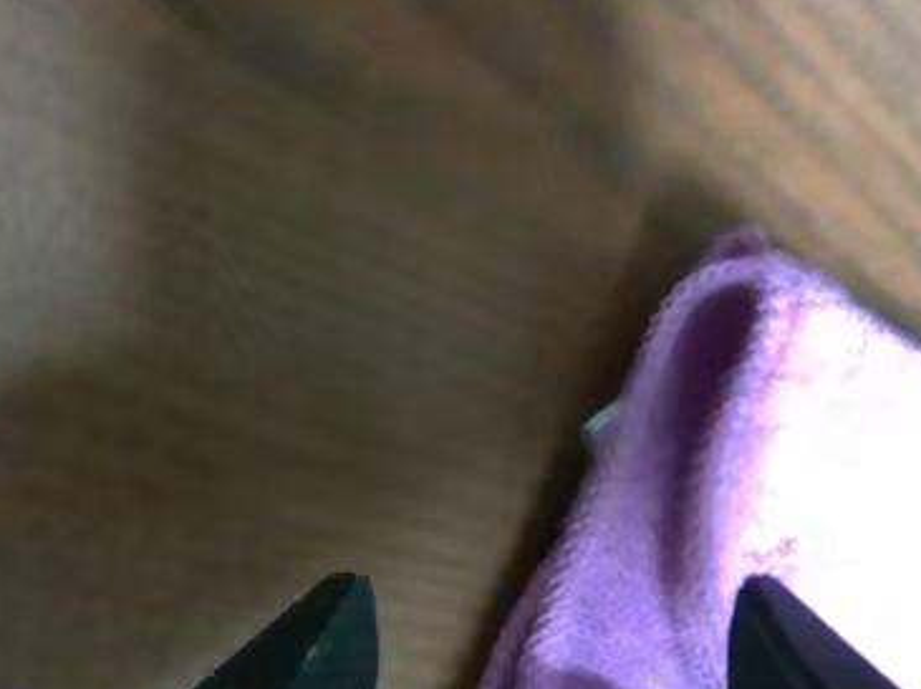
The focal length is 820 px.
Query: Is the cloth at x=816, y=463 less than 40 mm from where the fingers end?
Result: No.
